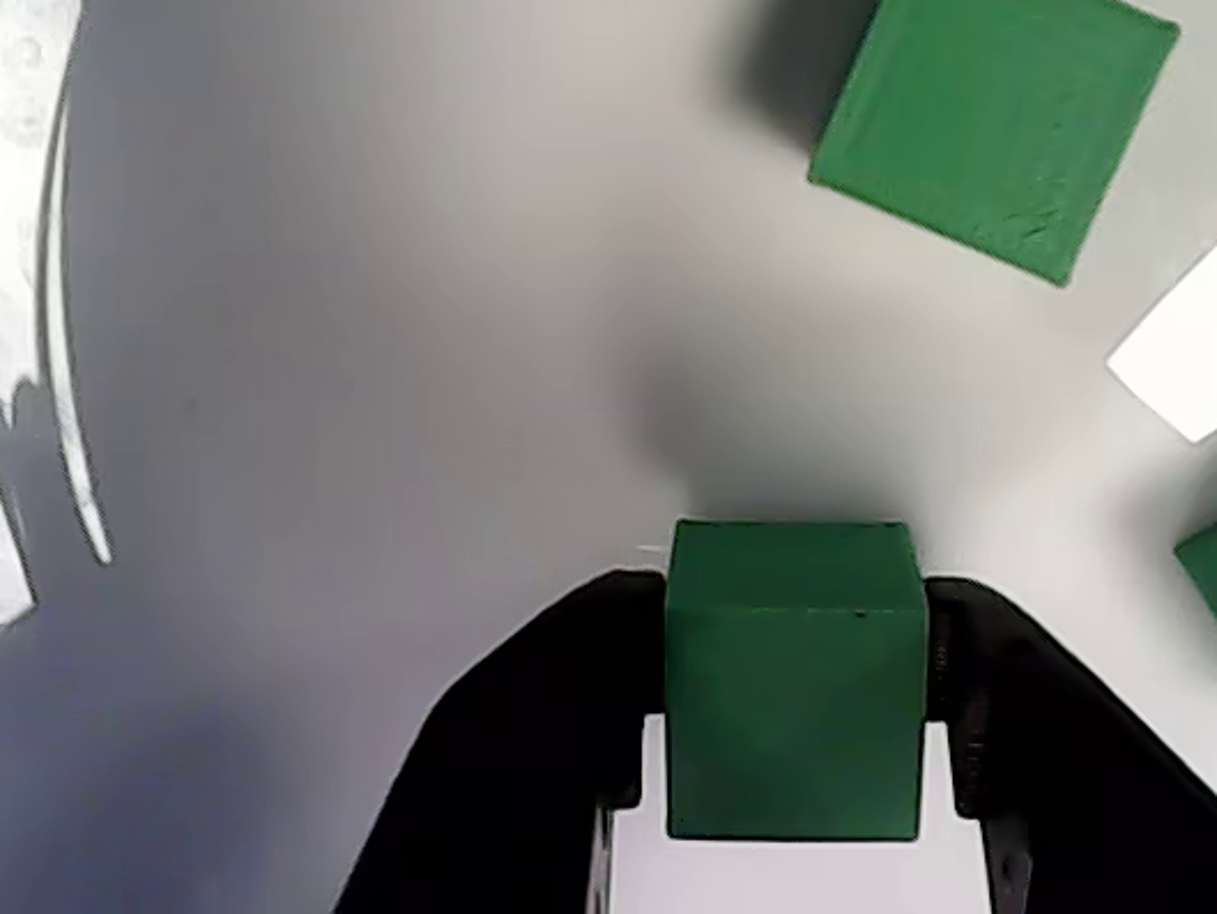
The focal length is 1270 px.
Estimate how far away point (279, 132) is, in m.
0.107
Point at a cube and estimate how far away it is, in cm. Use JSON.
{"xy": [794, 620], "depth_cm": 9.7}
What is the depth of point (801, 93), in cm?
10.5
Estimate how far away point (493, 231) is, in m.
0.108
